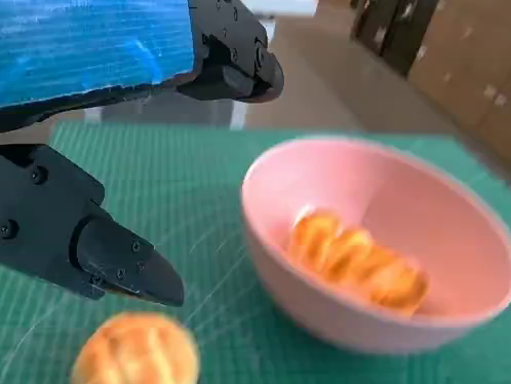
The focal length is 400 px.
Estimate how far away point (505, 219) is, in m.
0.457
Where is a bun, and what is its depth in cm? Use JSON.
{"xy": [143, 352], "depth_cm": 24.3}
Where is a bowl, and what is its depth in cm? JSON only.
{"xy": [419, 213], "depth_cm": 34.9}
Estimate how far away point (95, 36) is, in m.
0.065
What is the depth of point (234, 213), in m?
0.423
